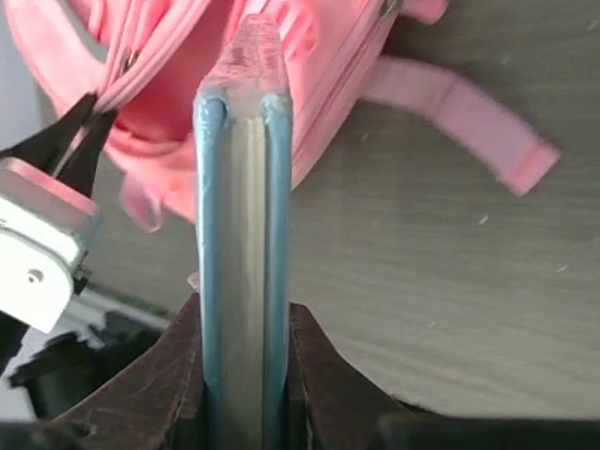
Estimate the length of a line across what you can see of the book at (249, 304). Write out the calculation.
Real span ~ 1.2 cm
Edge pixels: (201, 304), (288, 304)
Span in pixels = 288 - 201 = 87 px
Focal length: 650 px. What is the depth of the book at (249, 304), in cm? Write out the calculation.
Distance = focal length * real span / span in pixels = 650 * 1.2 / 87 = 9.0 cm
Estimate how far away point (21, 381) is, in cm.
55.6
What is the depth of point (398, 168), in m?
0.399
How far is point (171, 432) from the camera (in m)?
0.072
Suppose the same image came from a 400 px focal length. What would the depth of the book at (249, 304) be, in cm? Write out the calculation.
Distance = focal length * real span / span in pixels = 400 * 1.2 / 87 = 5.5 cm
